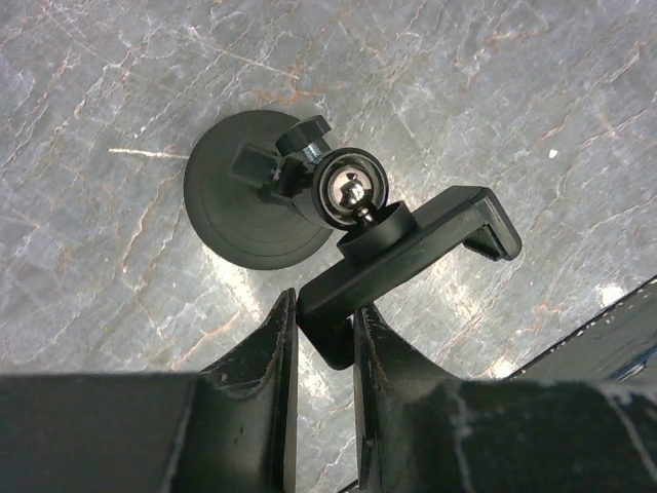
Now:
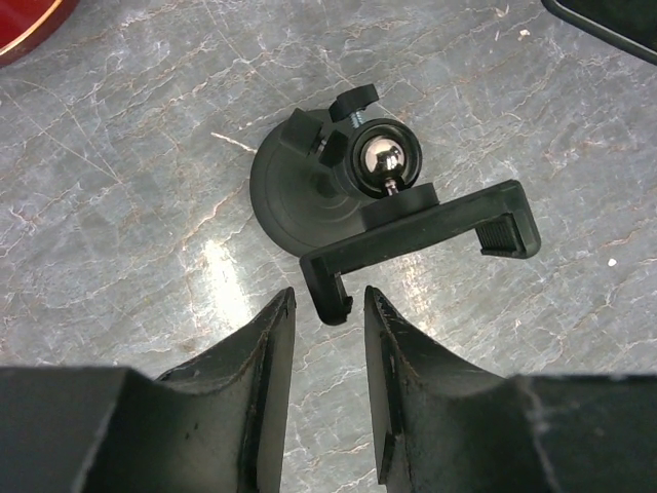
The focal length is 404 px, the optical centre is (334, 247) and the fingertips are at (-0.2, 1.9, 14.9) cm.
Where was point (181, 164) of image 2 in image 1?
[91, 190]
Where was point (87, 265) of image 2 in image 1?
[38, 314]
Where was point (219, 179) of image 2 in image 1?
[133, 193]
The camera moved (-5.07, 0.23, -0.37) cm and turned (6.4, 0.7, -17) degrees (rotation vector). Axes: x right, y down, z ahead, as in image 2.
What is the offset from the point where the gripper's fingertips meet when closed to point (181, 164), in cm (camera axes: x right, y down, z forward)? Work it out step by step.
In image 1: (91, 190)
Lens distortion: small
Without the rotation = (91, 190) rotated by (-6.4, -0.7, 17) degrees = (109, 166)
Parallax in x = 109 - 181 = -72 px
Pixels from centre = 109 - 334 = -225 px
Depth = (focal length * move right - pixels from centre * move ahead) / parallax = (404 * (-5.07) - (-225) * (-0.37)) / (-72) = (-2048.28 - 83.25) / (-72) = -2131.53 / (-72) = 29.6 cm
Right of the camera = (x - centre x) * depth / focal length = (181 - 334) * 29.6 / 404 = -11.2 cm
Down from the camera = (y - centre y) * depth / focal length = (164 - 247) * 29.6 / 404 = -6.1 cm
Offset = (right, down, depth) - fingertips = (-11.2, -6.1, 29.6) - (-0.2, 1.9, 14.9) = (-11.0, -8.0, 14.7) cm
Is that point where the fingertips would close? no
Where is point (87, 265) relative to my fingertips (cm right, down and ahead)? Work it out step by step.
In image 1: (38, 314)
Lens distortion: small
Without the rotation = (38, 314) rotated by (-6.4, -0.7, 17) degrees = (13, 268)
Parallax in x = 13 - 87 = -74 px
Pixels from centre = 13 - 334 = -321 px
Depth = (focal length * move right - pixels from centre * move ahead) / parallax = (404 * (-5.07) - (-321) * (-0.37)) / (-74) = (-2048.28 - 118.77) / (-74) = -2167.05 / (-74) = 29.3 cm
Right of the camera ~ -18.1 cm
Down from the camera ~ 1.3 cm
Offset = (right, down, depth) - fingertips = (-18.1, 1.3, 29.3) - (-0.2, 1.9, 14.9) = (-17.9, -0.6, 14.4) cm
Is that point where the fingertips would close? no
